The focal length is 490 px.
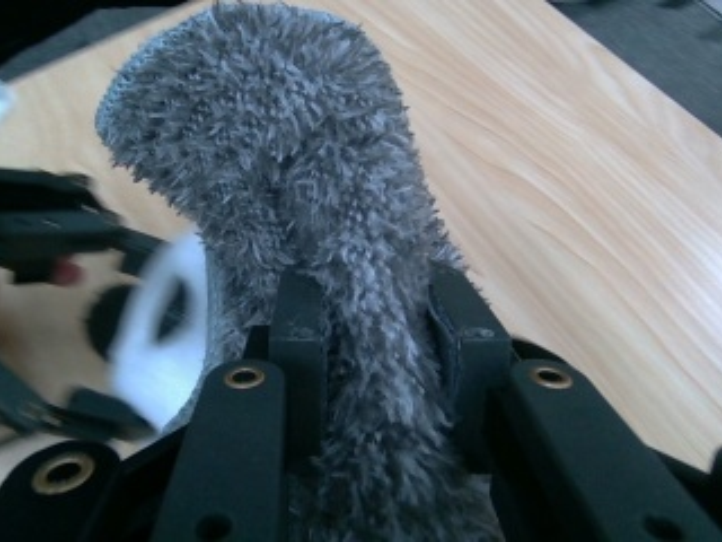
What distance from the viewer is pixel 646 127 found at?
12.86 inches

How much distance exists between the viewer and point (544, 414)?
65 millimetres

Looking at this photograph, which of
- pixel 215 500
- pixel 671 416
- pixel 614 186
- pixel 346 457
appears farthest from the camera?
pixel 614 186

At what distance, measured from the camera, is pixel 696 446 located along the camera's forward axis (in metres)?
0.244

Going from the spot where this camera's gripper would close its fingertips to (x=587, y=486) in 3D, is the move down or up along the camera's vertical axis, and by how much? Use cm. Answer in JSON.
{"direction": "down", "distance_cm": 1.7}

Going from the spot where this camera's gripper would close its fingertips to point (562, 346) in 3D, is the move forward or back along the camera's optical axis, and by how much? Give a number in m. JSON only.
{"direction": "forward", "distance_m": 0.151}

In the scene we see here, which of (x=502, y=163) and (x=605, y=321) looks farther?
(x=502, y=163)

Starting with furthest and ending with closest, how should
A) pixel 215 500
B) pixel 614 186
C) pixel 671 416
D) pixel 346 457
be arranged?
1. pixel 614 186
2. pixel 671 416
3. pixel 346 457
4. pixel 215 500

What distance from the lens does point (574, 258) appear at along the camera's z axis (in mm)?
286

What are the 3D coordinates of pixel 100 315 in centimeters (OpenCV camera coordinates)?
(-11.5, 1.9, 20.9)

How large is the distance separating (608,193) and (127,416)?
0.286 metres

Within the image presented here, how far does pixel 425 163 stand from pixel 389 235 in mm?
233

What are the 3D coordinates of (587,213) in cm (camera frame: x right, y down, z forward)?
(13.3, -3.4, 29.9)

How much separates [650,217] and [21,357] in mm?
366

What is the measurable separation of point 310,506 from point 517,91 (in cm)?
32.5

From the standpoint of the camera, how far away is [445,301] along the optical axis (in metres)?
0.087

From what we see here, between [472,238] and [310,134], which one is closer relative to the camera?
[310,134]

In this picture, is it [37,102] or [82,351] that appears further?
[37,102]

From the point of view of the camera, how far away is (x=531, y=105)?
334 mm

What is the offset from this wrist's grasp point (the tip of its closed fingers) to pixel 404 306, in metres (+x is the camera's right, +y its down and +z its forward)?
(0.006, 0.000, -0.026)

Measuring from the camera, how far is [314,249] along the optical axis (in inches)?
3.63

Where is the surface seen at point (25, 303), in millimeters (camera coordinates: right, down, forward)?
(-192, 19, 267)

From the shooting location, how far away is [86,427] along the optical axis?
0.168 metres

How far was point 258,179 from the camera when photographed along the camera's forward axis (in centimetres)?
9.8

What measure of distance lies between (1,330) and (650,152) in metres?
0.402

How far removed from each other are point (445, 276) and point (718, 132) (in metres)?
1.347

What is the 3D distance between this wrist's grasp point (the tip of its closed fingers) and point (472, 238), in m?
0.190
